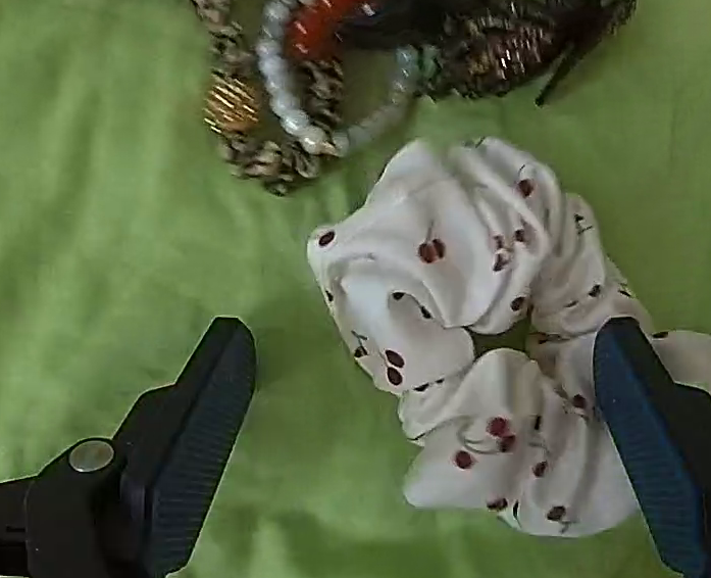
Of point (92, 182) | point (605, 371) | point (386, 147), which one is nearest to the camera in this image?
point (605, 371)

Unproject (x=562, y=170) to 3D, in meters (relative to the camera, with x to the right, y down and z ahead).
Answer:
(0.056, -0.031, 0.161)

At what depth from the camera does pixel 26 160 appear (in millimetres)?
125

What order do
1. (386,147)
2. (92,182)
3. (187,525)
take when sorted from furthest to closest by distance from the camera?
(386,147), (92,182), (187,525)

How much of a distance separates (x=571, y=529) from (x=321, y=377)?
0.06m

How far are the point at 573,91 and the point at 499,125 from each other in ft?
0.10

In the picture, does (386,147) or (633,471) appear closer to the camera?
(633,471)

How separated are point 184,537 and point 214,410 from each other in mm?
24

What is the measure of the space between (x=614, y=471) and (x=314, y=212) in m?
0.09

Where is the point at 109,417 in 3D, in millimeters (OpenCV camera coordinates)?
(-51, 28, 122)

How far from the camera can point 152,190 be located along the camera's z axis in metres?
0.13

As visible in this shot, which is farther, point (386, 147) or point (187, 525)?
point (386, 147)

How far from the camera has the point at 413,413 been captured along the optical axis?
0.12 metres

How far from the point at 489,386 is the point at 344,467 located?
0.04m

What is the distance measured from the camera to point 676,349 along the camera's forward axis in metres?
0.11

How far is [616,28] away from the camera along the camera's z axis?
0.551 ft

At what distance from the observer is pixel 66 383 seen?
0.12 metres

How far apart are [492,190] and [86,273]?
86 mm

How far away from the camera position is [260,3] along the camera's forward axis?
143 millimetres

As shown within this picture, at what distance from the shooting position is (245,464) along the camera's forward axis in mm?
128

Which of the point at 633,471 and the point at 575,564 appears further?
the point at 575,564

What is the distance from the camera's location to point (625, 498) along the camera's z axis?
0.11 metres

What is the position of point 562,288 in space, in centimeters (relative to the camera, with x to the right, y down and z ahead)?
(4.1, 0.1, 12.2)
